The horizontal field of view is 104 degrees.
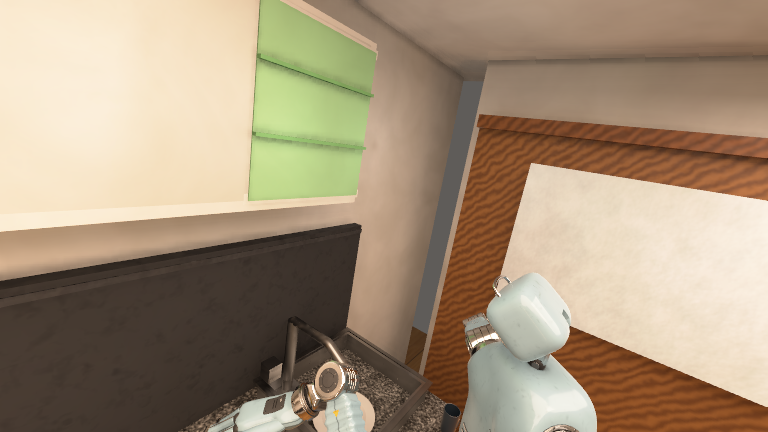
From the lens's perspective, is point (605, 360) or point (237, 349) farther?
point (605, 360)

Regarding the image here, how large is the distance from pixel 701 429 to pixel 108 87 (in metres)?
2.356

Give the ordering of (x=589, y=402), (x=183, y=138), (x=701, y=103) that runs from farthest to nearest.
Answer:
(x=701, y=103) > (x=183, y=138) > (x=589, y=402)

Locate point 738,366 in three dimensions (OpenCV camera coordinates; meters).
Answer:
(1.383, 0.587, 1.187)

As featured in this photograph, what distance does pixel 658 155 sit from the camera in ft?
4.355

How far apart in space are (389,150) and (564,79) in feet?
3.266

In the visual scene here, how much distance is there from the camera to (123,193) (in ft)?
2.058

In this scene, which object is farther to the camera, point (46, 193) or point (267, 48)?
point (267, 48)

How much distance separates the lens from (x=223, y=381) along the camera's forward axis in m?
1.203

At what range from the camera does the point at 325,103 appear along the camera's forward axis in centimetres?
96.7

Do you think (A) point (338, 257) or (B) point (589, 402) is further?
(A) point (338, 257)

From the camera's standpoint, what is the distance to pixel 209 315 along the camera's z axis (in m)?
1.080

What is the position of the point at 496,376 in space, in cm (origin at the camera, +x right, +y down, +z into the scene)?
(24.9, 35.6, 67.5)

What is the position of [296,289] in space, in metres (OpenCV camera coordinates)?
(-0.398, 0.335, 1.385)

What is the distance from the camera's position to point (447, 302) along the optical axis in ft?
6.573

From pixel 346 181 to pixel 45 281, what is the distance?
83.5 cm

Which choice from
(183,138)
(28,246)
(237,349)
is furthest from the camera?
(237,349)

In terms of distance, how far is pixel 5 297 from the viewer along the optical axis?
67.8 centimetres

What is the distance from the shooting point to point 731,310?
1184 millimetres

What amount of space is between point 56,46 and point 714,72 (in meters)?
2.111

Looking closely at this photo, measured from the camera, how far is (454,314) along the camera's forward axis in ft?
6.500

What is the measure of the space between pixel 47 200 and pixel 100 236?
0.373 meters

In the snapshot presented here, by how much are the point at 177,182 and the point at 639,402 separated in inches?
82.07
